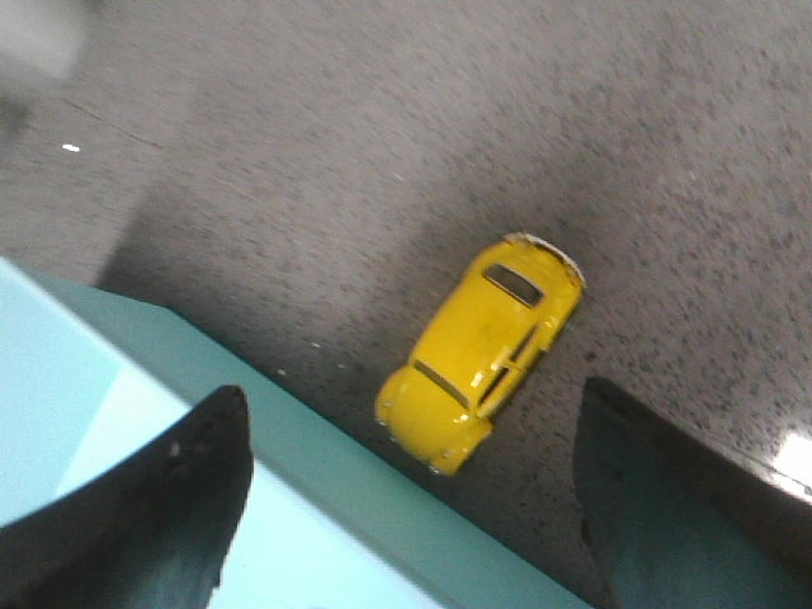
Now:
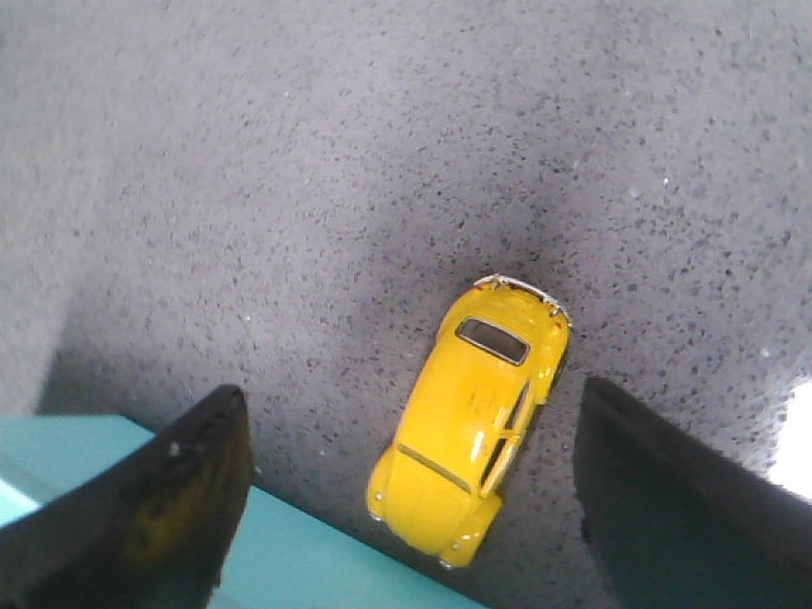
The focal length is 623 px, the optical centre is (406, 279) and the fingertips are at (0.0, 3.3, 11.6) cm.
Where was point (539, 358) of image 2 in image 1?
[551, 308]
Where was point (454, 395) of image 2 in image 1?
[469, 327]
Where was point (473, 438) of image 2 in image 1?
[479, 367]
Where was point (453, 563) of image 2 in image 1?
[440, 470]
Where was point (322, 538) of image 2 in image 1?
[329, 440]
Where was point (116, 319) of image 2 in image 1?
[178, 225]
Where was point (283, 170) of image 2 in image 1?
[352, 119]
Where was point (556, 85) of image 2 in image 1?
[610, 79]
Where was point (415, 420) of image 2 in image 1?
[430, 346]
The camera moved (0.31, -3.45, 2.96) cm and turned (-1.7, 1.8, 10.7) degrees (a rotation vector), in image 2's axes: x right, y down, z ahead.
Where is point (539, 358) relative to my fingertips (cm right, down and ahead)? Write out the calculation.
Match in image 1: (551, 308)
Lens distortion: small
With the camera's turn undone = (551, 308) rotated by (1.7, -1.8, -10.7) degrees = (532, 264)
Shift in y = 264 - 358 = -94 px
Pixels from centre = 264 - 279 = -15 px
Depth = (focal length · move down - pixels from centre · move ahead) / shift = (623 · (-3.45) - (-15) · 2.96) / (-94) = (-2149.35 - (-44.4)) / (-94) = -2104.95 / (-94) = 22.4 cm
Right of the camera = (x - centre x) · depth / focal length = (539 - 406) · 22.4 / 623 = 4.8 cm
Down from the camera = (y - centre y) · depth / focal length = (358 - 279) · 22.4 / 623 = 2.8 cm
Offset = (right, down, depth) - fingertips = (4.8, 2.8, 22.4) - (0.0, 3.3, 11.6) = (4.8, -0.5, 10.8) cm
Is that point where the fingertips would close? no
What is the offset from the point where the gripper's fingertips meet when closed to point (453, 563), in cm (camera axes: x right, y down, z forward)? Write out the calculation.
Match in image 1: (440, 470)
Lens distortion: small
With the camera's turn undone = (440, 470) rotated by (1.7, -1.8, -10.7) degrees = (453, 442)
Shift in y = 442 - 563 = -121 px
Pixels from centre = 442 - 279 = 163 px
Depth = (focal length · move down - pixels from centre · move ahead) / shift = (623 · (-3.45) - 163 · 2.96) / (-121) = (-2149.35 - 482.48) / (-121) = -2631.83 / (-121) = 21.8 cm
Right of the camera = (x - centre x) · depth / focal length = (453 - 406) · 21.8 / 623 = 1.6 cm
Down from the camera = (y - centre y) · depth / focal length = (563 - 279) · 21.8 / 623 = 9.9 cm
Offset = (right, down, depth) - fingertips = (1.6, 9.9, 21.8) - (0.0, 3.3, 11.6) = (1.6, 6.6, 10.2) cm
Is that point where the fingertips would close? no
